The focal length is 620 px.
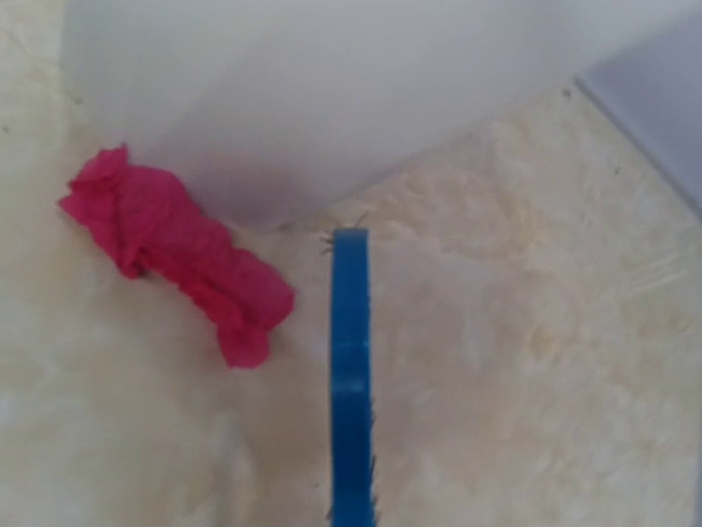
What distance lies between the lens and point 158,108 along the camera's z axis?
7.53 inches

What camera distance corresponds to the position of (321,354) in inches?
10.19

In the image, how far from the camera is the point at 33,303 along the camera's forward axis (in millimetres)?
201

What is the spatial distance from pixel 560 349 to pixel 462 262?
0.270 ft

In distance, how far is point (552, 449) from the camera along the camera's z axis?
1.039 ft

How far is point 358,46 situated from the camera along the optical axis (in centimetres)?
14.5

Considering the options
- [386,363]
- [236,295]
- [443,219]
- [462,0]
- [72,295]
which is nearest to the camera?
[462,0]

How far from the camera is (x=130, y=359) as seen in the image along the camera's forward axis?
214mm

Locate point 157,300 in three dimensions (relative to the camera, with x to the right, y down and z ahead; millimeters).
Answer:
(-73, 14, 228)

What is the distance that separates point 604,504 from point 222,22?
1.046 feet

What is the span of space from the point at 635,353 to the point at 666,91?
23.7cm

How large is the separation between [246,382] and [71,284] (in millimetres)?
76

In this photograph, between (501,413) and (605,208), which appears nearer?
(501,413)

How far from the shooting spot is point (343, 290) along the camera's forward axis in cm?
13.1

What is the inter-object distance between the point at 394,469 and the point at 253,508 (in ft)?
0.22

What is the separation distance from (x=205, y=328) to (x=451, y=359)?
125mm

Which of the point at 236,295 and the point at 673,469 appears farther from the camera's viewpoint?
the point at 673,469

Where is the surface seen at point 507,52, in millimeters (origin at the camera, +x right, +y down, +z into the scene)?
(38, -51, 143)

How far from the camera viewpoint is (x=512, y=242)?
0.35m

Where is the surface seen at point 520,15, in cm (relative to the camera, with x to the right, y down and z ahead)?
(3.7, -5.5, 12.9)

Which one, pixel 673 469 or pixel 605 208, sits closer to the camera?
pixel 673 469

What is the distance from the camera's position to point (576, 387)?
1.129 ft

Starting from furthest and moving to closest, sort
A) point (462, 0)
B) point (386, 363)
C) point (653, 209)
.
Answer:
point (653, 209) > point (386, 363) > point (462, 0)
